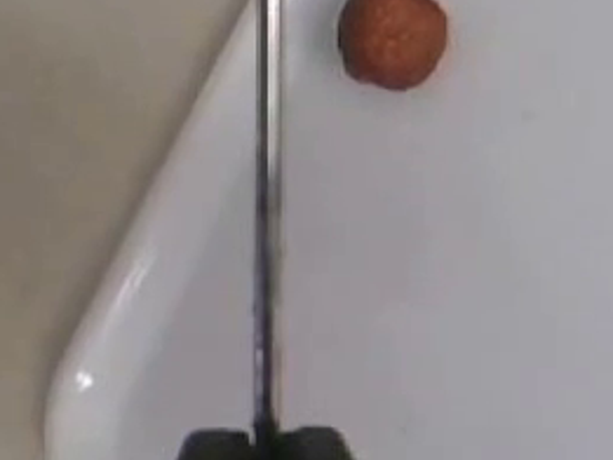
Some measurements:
Find the distance between point 247,92 and point 553,52. Use inches. Answer: About 3.0 inches.
From the camera, how far is point 247,92 in inches? Answer: About 11.0 inches.
Which is nearer to the camera, would you say: point 203,259 or point 376,442? Answer: Point 376,442.
How far does point 313,303 lie from the point of view of this shot in inches? Answer: About 10.2 inches.
